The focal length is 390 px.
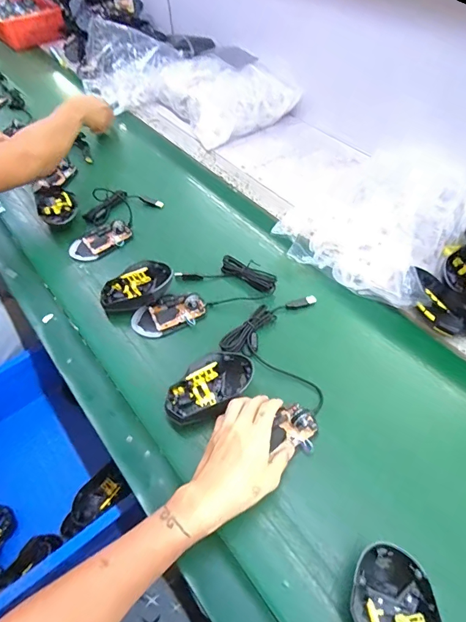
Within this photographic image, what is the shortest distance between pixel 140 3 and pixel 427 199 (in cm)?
103.5

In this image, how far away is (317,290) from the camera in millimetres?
628

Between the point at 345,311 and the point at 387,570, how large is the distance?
33.7cm

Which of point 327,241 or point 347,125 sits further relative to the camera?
point 347,125

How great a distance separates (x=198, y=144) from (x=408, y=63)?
1.492 feet

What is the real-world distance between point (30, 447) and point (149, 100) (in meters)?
0.86

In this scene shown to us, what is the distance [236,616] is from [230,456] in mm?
153

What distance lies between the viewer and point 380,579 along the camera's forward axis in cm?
38.9

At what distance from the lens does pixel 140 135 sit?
1000 millimetres

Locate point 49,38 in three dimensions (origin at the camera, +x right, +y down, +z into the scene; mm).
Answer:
(-578, -858, 1242)

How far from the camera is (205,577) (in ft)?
1.32

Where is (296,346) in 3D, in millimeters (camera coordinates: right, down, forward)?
(94, 53, 582)

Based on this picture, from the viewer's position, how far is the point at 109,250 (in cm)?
69.1

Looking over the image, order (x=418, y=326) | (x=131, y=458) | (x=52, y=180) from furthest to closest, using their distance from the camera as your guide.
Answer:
(x=52, y=180) → (x=418, y=326) → (x=131, y=458)

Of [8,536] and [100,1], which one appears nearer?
[8,536]

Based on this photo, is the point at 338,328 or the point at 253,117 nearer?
the point at 338,328

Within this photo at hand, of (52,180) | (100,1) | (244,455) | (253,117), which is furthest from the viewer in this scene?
(100,1)

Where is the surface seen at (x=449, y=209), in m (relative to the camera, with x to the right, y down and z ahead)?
(0.355, -0.167, 0.644)

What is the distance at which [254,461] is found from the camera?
1.335 feet

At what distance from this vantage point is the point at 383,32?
2.663ft

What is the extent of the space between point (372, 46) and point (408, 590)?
3.156 feet

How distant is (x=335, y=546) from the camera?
1.411 feet

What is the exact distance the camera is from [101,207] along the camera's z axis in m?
0.73
